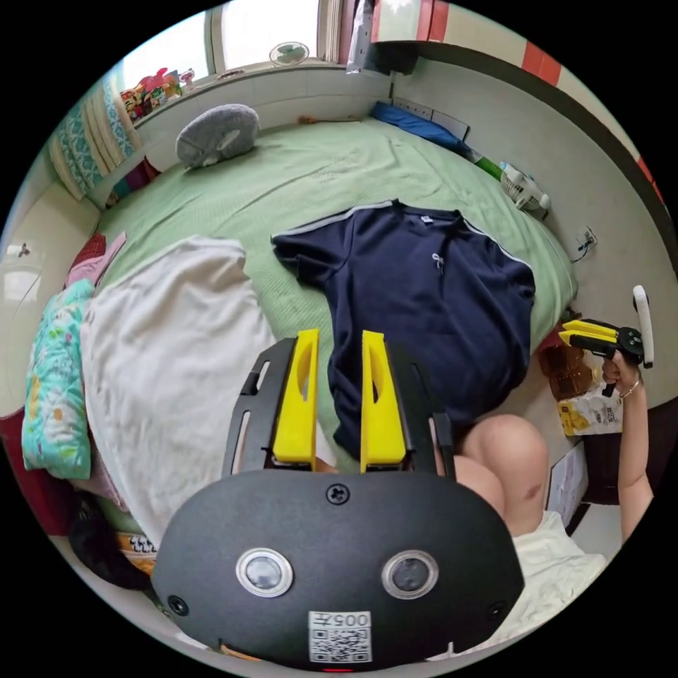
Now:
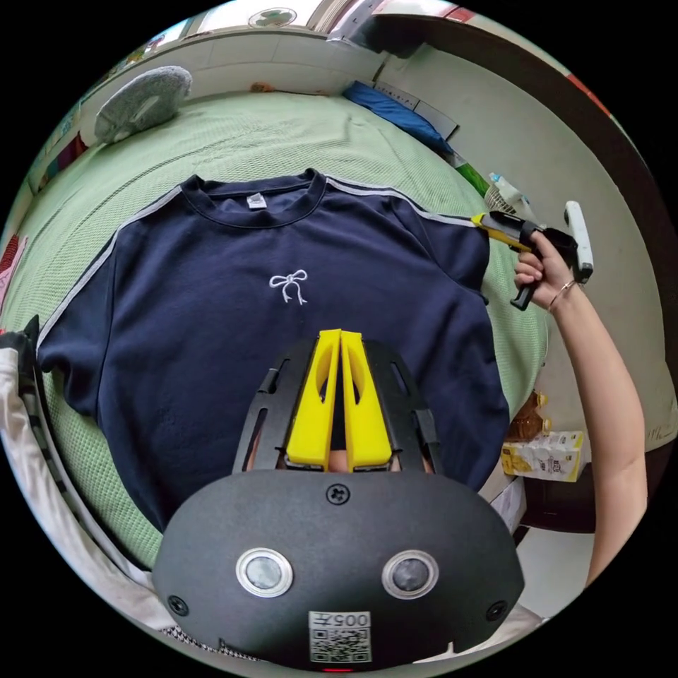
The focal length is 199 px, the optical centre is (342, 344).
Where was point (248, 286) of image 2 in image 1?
[388, 237]
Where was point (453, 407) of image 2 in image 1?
[493, 291]
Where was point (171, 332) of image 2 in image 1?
[357, 253]
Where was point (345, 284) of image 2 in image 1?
[428, 237]
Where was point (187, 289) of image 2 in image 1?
[359, 238]
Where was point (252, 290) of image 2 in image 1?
[390, 239]
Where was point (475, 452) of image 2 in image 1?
[515, 321]
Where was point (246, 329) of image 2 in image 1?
[393, 252]
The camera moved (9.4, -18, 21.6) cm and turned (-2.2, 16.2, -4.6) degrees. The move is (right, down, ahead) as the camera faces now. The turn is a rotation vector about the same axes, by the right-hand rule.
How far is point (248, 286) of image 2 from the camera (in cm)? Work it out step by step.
In image 1: (388, 237)
Lens distortion: too large to triangulate
Depth ≈ 16.8 cm
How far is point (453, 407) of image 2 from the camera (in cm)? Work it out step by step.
In image 1: (493, 291)
Lens distortion: too large to triangulate
Depth ≈ 20.6 cm
